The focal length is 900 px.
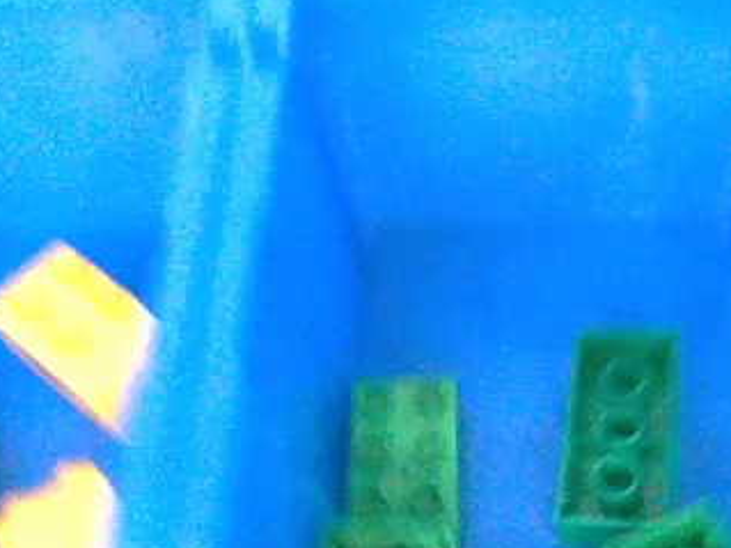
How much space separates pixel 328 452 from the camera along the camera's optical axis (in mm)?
259

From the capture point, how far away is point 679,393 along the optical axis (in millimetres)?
281

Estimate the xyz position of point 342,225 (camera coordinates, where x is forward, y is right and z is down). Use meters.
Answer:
(0.299, -0.007, -0.015)

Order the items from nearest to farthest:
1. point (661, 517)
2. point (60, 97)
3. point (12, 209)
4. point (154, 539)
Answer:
point (154, 539) → point (661, 517) → point (60, 97) → point (12, 209)

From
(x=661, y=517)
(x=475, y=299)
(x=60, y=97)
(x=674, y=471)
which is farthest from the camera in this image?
(x=475, y=299)

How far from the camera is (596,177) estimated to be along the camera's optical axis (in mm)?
297

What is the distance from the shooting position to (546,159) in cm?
29.2

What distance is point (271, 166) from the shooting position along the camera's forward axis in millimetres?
218

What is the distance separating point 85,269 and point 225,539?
139mm

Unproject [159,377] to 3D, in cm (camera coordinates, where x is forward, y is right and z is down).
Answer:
(18.3, -4.0, 2.1)

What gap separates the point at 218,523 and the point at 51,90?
0.166 m

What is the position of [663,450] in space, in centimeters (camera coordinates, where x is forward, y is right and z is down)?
(25.0, 8.7, 5.2)

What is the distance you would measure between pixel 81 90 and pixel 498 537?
0.185 m

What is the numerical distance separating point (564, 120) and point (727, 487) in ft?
0.411

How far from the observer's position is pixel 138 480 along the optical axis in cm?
17.3

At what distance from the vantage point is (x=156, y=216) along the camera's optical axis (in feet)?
1.093

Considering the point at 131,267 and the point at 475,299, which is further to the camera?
the point at 131,267

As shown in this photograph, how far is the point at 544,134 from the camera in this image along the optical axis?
28.3 centimetres

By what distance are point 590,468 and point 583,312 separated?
0.064 metres

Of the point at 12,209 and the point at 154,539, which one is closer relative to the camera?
the point at 154,539

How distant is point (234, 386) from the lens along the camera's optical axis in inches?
7.28

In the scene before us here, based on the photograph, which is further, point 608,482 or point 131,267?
point 131,267
